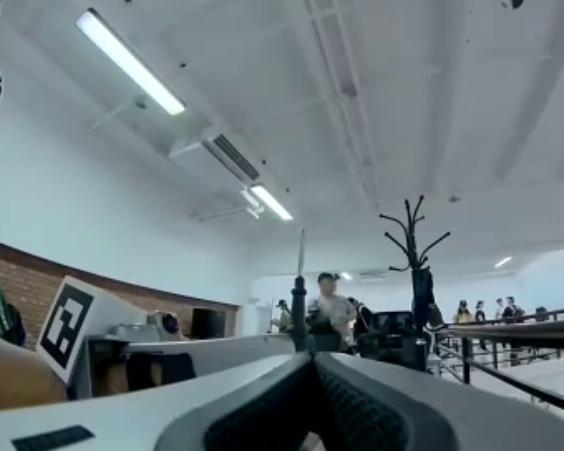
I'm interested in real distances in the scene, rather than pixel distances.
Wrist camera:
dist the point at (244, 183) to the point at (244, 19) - 2.209 m.
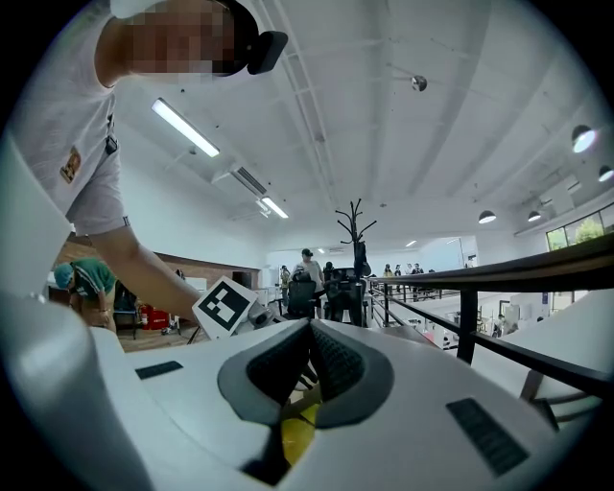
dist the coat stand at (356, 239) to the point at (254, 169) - 3.021 m.
